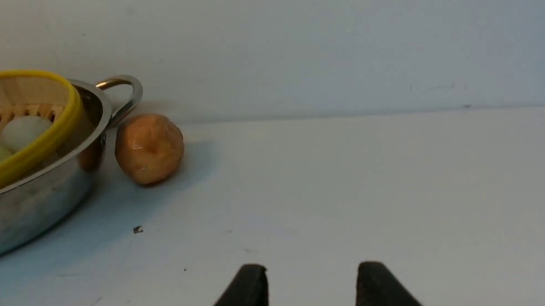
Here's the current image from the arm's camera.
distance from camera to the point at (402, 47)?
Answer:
0.520 m
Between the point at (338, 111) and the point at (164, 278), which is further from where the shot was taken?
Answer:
the point at (338, 111)
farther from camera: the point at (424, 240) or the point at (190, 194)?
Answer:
the point at (190, 194)
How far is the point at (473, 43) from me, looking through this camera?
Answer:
0.512 m
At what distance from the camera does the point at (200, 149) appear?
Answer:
0.516 m
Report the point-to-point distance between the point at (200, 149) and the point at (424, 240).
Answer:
0.252 m
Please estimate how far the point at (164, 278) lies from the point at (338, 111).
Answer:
0.298 m
